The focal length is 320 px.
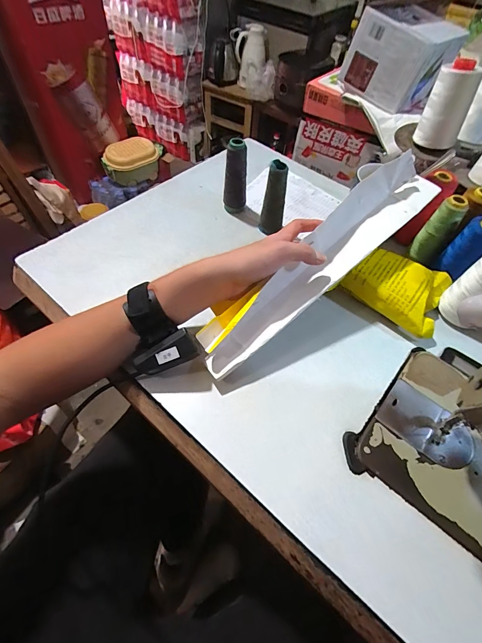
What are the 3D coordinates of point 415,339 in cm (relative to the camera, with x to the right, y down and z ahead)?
(22.9, 2.3, 41.4)

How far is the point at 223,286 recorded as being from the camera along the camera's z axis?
0.341 m

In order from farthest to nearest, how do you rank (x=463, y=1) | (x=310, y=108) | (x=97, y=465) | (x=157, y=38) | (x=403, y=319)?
(x=157, y=38) > (x=463, y=1) > (x=310, y=108) > (x=97, y=465) > (x=403, y=319)

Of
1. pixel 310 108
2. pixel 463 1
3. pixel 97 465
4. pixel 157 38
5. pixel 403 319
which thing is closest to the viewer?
pixel 403 319

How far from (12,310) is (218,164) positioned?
26.66 inches

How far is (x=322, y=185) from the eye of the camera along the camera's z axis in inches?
24.56

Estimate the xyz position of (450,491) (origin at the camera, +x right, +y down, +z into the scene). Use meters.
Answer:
(0.208, 0.168, 0.313)

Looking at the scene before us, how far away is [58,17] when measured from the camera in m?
1.265

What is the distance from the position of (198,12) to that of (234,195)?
6.485ft

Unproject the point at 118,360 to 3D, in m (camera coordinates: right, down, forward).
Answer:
(-0.133, 0.042, 0.350)

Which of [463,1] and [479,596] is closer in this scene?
[479,596]

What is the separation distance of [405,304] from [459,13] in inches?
84.50

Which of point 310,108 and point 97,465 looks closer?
point 97,465

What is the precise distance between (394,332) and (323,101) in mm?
757

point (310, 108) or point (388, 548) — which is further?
point (310, 108)

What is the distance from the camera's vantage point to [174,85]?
197.3 cm

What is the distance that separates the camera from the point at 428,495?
310 millimetres

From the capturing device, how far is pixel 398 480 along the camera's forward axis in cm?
31.7

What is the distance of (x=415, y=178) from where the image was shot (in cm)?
40.8

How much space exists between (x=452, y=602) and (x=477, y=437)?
155 millimetres

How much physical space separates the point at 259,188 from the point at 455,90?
0.332 m

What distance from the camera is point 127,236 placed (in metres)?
0.507

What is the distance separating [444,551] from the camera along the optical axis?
0.940ft
